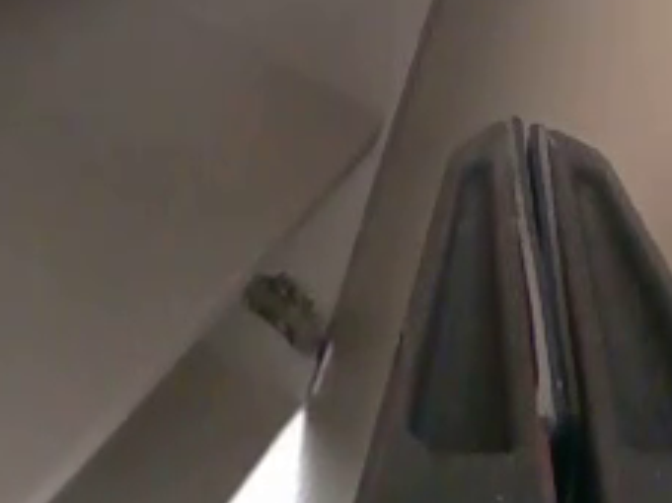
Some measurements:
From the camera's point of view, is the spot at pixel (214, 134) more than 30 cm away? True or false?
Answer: True.
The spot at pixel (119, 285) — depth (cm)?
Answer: 41.3 cm.
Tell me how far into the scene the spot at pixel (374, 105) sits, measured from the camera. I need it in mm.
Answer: 517 mm.
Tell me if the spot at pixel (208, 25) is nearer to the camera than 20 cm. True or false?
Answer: False.
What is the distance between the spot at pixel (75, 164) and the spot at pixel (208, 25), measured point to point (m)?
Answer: 0.132 m.
